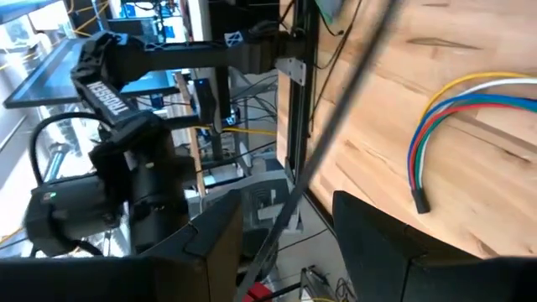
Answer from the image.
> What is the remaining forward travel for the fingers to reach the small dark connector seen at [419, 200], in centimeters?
24 centimeters.
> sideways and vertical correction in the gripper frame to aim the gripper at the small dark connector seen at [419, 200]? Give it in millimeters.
201 millimeters to the right and 139 millimeters down.
